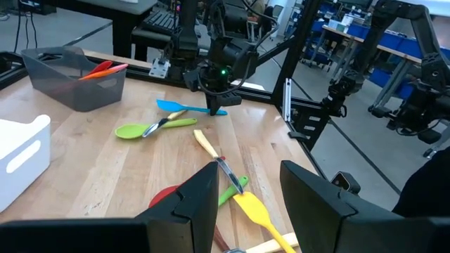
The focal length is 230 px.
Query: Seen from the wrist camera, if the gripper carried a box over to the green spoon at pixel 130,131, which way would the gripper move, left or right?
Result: Left.
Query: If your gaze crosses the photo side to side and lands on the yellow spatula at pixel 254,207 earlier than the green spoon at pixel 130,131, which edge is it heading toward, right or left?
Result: Left.
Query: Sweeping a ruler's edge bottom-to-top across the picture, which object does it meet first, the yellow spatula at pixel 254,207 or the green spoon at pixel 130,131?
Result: The yellow spatula.
